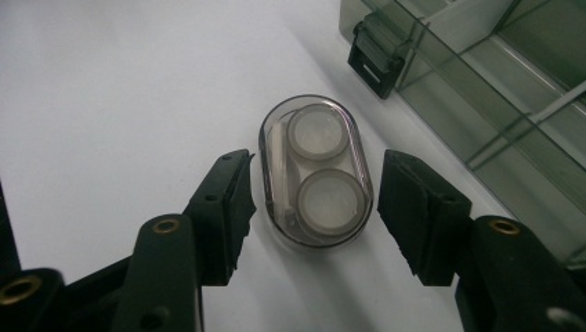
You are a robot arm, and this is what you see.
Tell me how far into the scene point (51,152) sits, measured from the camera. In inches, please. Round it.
Around 6 inches.
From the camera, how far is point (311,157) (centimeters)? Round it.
It's about 12 centimeters away.
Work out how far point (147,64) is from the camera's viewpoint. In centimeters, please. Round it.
The depth is 16 centimeters.
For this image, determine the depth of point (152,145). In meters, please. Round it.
Its depth is about 0.15 meters.
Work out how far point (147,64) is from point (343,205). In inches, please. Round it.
That's roughly 5 inches.
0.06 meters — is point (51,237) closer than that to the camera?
nope
